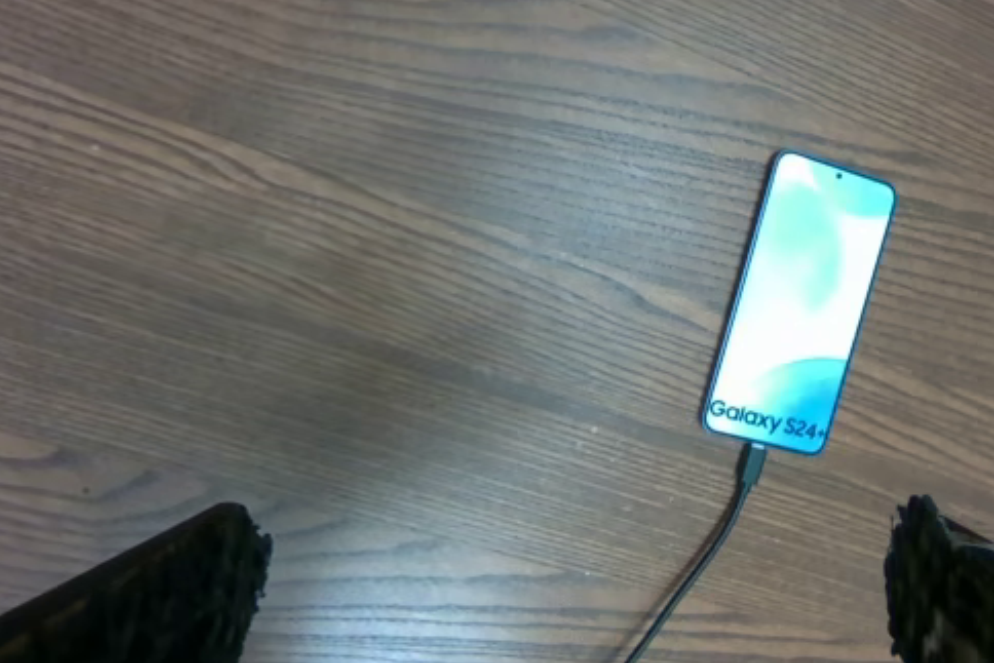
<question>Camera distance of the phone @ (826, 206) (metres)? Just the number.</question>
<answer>0.361</answer>
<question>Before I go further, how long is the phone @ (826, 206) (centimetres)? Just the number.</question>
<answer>15.5</answer>
